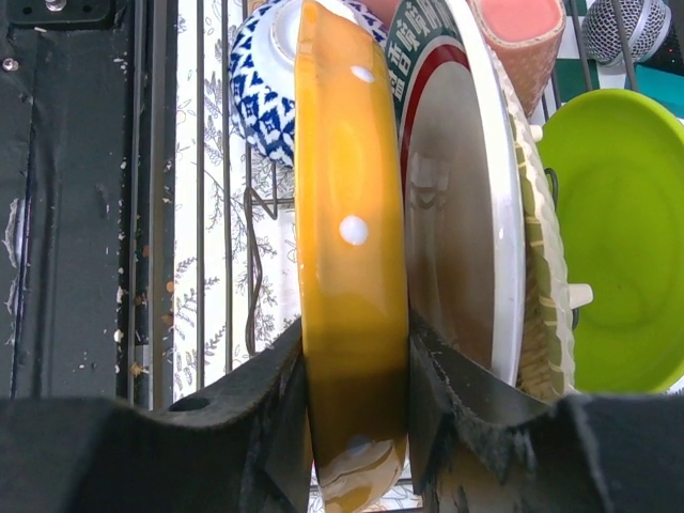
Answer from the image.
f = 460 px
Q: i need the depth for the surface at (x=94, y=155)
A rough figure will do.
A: 317mm
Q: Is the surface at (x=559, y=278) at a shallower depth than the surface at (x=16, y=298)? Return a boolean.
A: true
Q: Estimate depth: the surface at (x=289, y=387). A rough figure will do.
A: 84mm
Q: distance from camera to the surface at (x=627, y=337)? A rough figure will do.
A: 198mm
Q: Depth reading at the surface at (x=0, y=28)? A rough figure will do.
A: 333mm
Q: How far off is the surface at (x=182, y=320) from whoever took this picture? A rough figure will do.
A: 295mm
